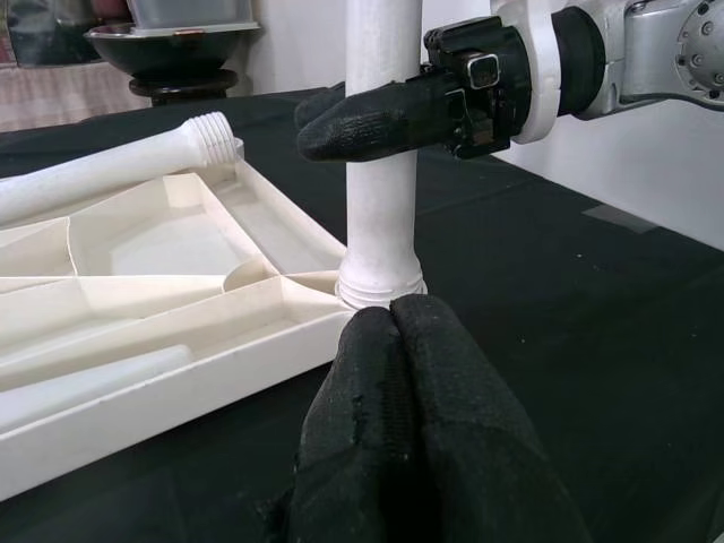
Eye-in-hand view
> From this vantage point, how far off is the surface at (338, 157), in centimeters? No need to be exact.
Around 20 cm.
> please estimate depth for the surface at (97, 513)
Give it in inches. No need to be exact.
About 8 in.
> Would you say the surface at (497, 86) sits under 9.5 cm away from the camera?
No
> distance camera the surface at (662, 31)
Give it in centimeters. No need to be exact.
Looks like 20 cm.
